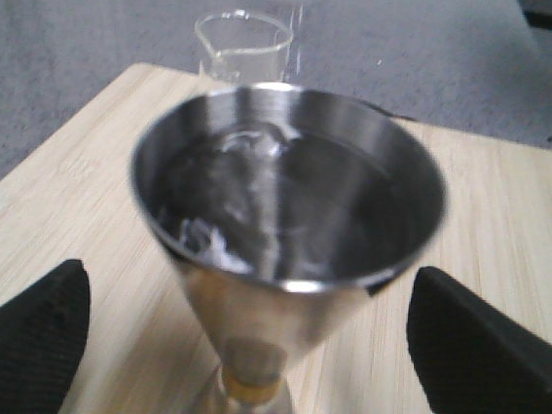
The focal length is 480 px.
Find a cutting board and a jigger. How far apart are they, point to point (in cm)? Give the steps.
Cutting board: at (63, 205), depth ≈ 22.0 cm
Jigger: at (288, 200), depth ≈ 12.0 cm
Offset across the image ≈ 9.6 cm
Depth offset = 22.0 − 12.0 = 10.0 cm
Distance = √(offset across the image² + depth offset²) = √(9.6² + 10.0²) = 13.9 cm
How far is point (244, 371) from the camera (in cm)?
10.0
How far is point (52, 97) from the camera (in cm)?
31.9
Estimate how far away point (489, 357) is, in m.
0.081
